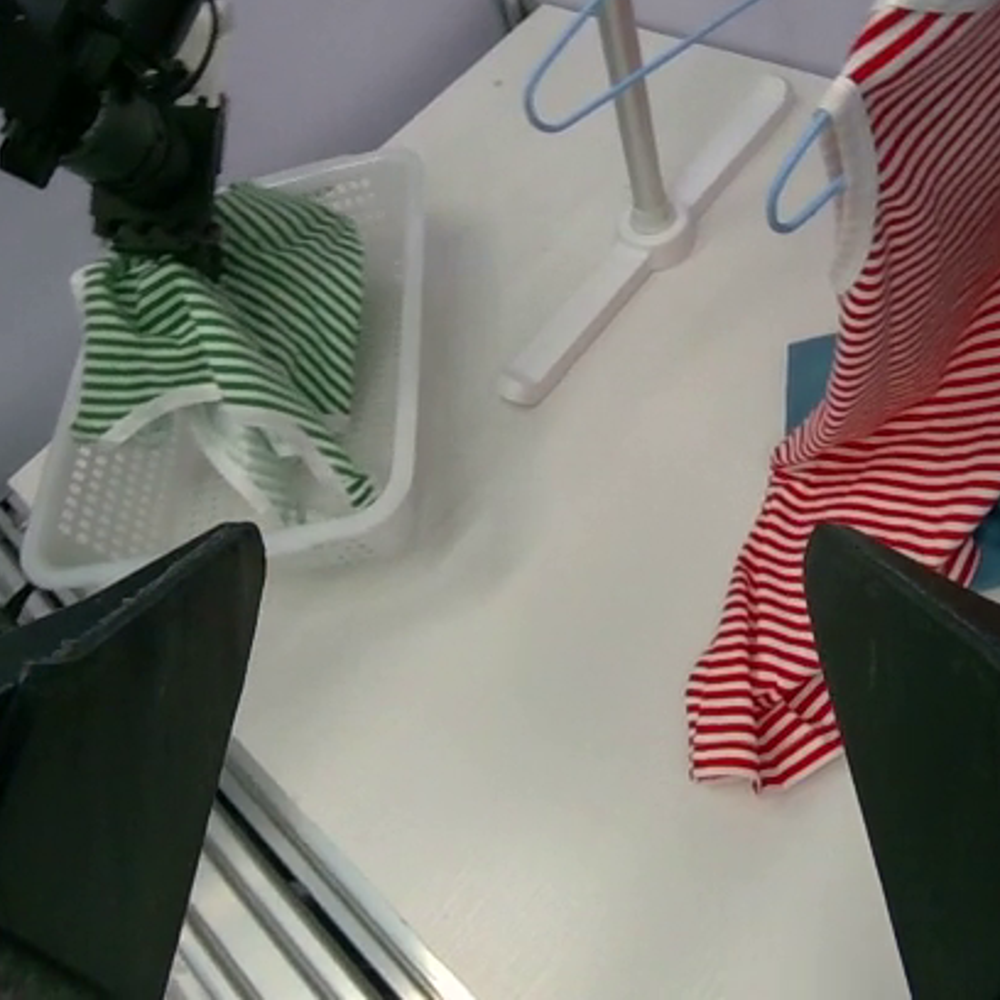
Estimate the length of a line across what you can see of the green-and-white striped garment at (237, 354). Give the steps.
Actual span ≈ 18.1 cm
Opposite edges: (83, 362), (357, 348)
Span in the image = √((357 − 83)² + (362 − 348)²) = 274 px
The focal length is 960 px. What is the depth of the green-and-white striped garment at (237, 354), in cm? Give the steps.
Depth = focal length × actual span ÷ span in the image = 960 × 18.1 ÷ 274 = 63.4 cm
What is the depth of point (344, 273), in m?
0.693
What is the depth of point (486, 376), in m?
0.726
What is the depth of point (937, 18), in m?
0.310
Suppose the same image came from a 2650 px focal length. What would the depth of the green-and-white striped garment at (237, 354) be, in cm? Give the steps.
Depth = focal length × actual span ÷ span in the image = 2650 × 18.1 ÷ 274 = 175.1 cm
